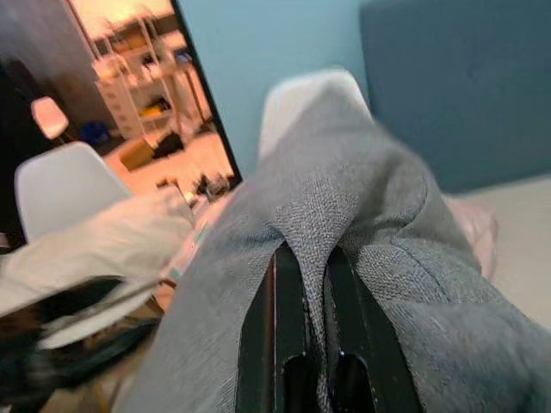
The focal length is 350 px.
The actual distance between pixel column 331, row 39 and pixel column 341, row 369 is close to 90.9 cm.
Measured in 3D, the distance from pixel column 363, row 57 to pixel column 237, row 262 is 85.7 cm.
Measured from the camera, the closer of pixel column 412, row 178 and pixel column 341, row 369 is pixel column 341, row 369.
